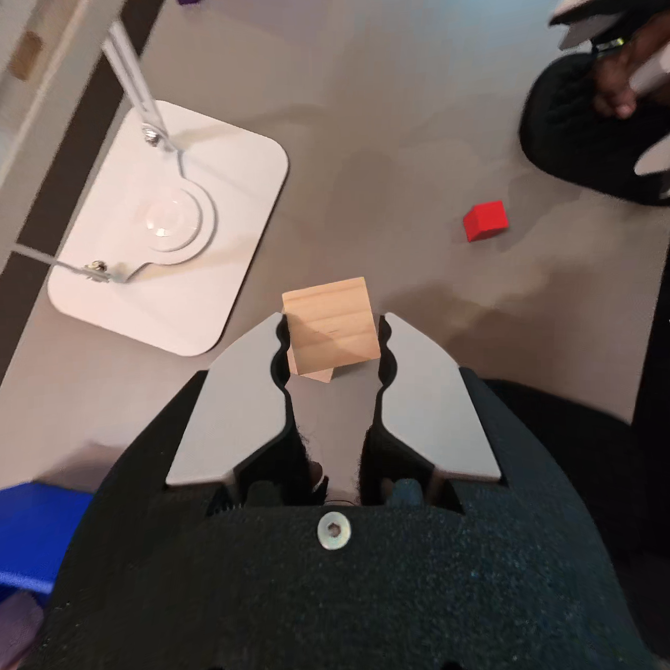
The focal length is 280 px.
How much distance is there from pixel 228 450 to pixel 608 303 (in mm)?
357

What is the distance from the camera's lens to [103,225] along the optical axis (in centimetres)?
26.7

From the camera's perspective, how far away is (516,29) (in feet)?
0.972

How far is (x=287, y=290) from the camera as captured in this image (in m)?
0.268

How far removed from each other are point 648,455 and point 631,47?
328mm

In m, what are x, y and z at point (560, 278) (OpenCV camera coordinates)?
(0.218, -0.054, 0.272)

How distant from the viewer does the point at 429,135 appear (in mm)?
285

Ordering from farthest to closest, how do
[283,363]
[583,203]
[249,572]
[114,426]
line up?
1. [583,203]
2. [114,426]
3. [283,363]
4. [249,572]

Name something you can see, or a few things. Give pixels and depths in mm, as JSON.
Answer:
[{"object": "small wooden cube", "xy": [332, 328], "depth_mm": 127}]

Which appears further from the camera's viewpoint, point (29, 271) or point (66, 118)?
point (29, 271)

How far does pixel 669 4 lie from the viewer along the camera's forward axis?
17.6 centimetres

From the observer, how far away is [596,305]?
269mm

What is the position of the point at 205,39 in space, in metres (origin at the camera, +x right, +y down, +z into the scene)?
(-0.134, -0.306, 0.292)

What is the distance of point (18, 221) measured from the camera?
0.380 feet

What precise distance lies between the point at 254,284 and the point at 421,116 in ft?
0.788

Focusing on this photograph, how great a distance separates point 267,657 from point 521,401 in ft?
0.877

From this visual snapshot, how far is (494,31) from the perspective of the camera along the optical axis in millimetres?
296

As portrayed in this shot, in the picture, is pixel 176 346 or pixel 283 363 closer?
pixel 283 363
